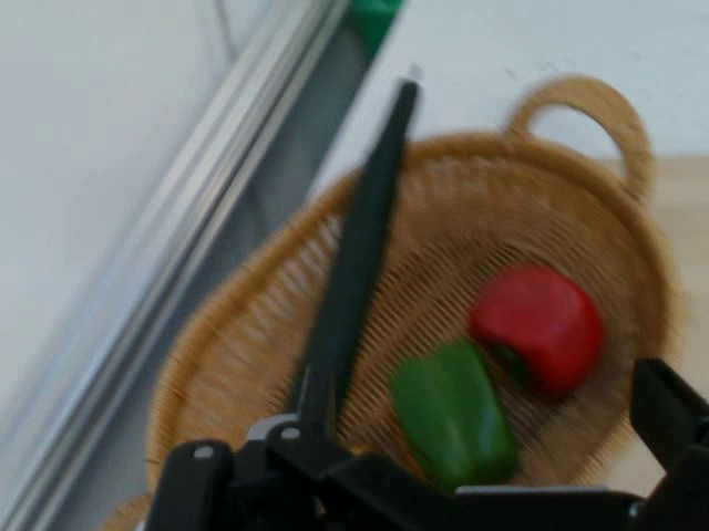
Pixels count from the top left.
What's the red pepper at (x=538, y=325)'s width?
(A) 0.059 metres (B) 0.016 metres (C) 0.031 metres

(A)

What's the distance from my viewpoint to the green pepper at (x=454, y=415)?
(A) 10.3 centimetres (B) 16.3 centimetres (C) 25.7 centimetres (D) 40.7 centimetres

(D)

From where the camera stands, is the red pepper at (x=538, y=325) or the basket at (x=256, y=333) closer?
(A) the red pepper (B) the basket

(A)

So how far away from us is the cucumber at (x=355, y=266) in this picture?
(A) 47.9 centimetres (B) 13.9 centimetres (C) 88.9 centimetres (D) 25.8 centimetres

(A)

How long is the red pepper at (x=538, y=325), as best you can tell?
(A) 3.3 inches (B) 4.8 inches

(A)

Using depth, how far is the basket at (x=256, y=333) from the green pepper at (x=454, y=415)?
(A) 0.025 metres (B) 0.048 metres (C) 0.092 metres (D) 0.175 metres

(D)

